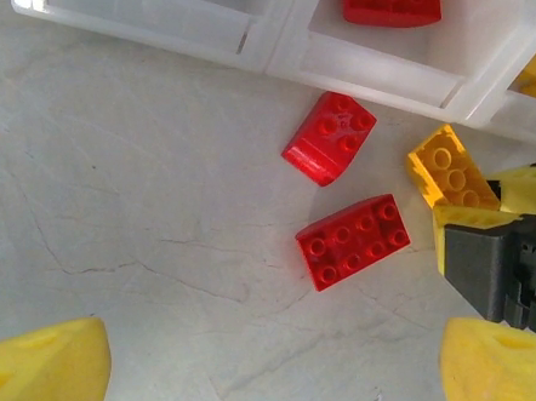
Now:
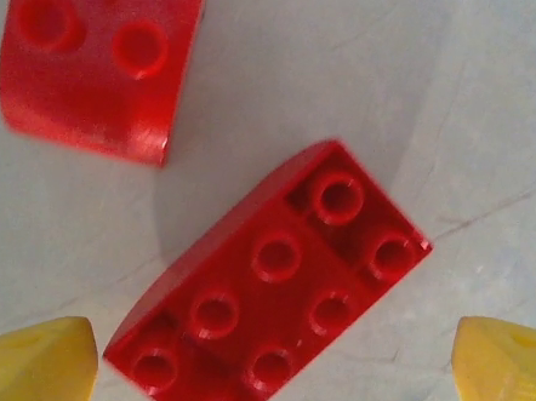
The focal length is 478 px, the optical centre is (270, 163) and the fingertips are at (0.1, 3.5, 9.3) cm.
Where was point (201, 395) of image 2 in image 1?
[327, 264]
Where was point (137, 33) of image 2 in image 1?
[351, 139]
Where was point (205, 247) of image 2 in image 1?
[341, 213]
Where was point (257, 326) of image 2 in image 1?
[353, 245]
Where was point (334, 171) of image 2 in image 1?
[389, 202]
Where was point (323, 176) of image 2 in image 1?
[385, 203]
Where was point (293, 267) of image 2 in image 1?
[370, 228]
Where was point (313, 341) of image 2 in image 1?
[368, 258]
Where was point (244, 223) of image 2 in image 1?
[357, 209]
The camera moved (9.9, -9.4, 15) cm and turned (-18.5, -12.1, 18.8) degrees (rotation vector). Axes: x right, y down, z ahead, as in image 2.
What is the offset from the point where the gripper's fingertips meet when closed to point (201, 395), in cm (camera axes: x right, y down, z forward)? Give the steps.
Same point in image 1: (327, 264)
Lens distortion: small
With the camera's turn undone = (327, 264) rotated by (18.5, 12.1, -18.8) degrees = (437, 69)
Parallax in y = 69 − 395 = -326 px
Pixels from centre = 69 − 163 = -94 px
Depth = (focal length × move down − pixels from centre × move ahead) / parallax = (478 × (-9.4) − (-94) × 15) / (-326) = (-4493.2 − (-1410)) / (-326) = -3083.2 / (-326) = 9.5 cm
Right of the camera = (x − centre x) × depth / focal length = (201 − 270) × 9.5 / 478 = -1.4 cm
Down from the camera = (y − centre y) × depth / focal length = (395 − 163) × 9.5 / 478 = 4.6 cm
From the fingertips = (right, down, depth) − fingertips = (-1.4, 4.6, 9.5) − (0.1, 3.5, 9.3) = (-1.5, 1.1, 0.2) cm
Between the fingers? maybe
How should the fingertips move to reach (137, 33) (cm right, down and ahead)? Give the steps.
Same point in image 1: (351, 139)
Lens distortion: small
With the camera's turn undone = (351, 139) rotated by (18.5, 12.1, -18.8) degrees = (429, -76)
Parallax in x = 429 − 137 = 292 px
Pixels from centre = 429 − 270 = 159 px
Depth = (focal length × move right − pixels from centre × move ahead) / parallax = (478 × 9.9 − 159 × 15) / 292 = (4732.2 − 2385) / 292 = 2347.2 / 292 = 8.0 cm
Right of the camera = (x − centre x) × depth / focal length = (137 − 270) × 8.0 / 478 = -2.2 cm
Down from the camera = (y − centre y) × depth / focal length = (33 − 163) × 8.0 / 478 = -2.2 cm
From the fingertips = (right, down, depth) − fingertips = (-2.2, -2.2, 8.0) − (0.1, 3.5, 9.3) = (-2.3, -5.7, -1.3) cm
Between the fingers? no
